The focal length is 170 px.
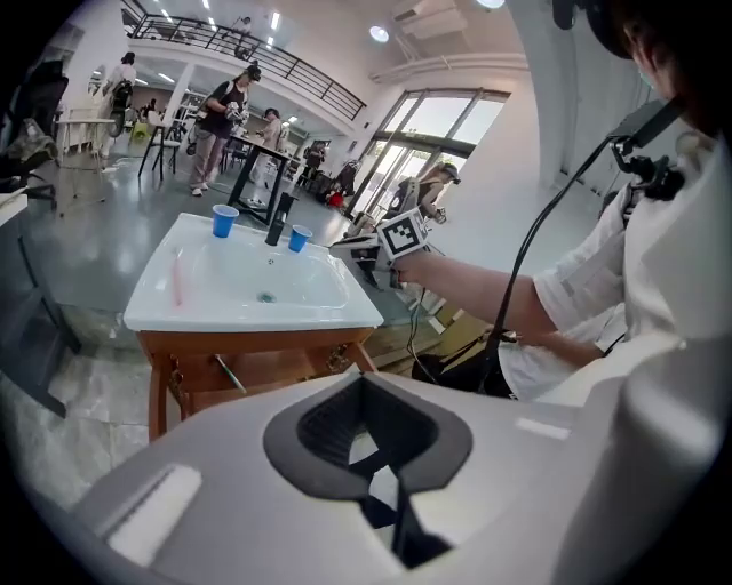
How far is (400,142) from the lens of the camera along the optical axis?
132.18 inches

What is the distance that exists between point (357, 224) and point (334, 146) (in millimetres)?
3622

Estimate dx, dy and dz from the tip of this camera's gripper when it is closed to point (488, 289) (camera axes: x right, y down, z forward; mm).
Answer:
(213, -55, 155)

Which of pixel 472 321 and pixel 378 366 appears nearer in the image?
pixel 378 366

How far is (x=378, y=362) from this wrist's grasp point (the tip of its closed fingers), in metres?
1.185

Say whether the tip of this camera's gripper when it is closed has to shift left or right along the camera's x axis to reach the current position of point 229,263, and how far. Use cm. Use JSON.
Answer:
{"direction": "left", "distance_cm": 33.7}

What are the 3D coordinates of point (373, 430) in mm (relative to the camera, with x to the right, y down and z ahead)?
(6, 87, 90)

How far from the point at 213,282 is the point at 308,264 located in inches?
12.43

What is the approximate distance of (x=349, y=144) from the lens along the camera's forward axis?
13.440 ft

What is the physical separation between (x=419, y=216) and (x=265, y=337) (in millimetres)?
382

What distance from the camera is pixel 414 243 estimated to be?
11.32 inches

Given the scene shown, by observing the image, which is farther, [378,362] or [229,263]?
[378,362]

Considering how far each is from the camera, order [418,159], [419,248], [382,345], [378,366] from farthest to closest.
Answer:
[418,159] > [382,345] > [378,366] > [419,248]

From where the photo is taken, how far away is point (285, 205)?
0.458 meters

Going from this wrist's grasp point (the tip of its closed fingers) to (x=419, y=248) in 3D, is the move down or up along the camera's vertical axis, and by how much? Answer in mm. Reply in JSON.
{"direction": "up", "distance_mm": 128}

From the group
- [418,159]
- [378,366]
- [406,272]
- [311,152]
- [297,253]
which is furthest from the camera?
[311,152]

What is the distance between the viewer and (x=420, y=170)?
3060mm

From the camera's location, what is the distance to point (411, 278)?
1.116 feet

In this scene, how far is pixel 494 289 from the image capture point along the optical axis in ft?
0.851

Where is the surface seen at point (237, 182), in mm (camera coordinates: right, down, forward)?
(-1199, -1038, 1265)

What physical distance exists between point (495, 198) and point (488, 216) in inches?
11.53

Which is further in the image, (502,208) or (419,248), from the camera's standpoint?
(502,208)

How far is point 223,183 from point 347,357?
3.066 meters

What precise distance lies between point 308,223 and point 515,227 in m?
2.868

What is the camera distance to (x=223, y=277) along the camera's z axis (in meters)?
0.320

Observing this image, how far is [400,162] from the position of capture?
3379 millimetres

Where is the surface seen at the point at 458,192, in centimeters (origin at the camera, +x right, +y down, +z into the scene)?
(141.5, -147.2, 218.4)
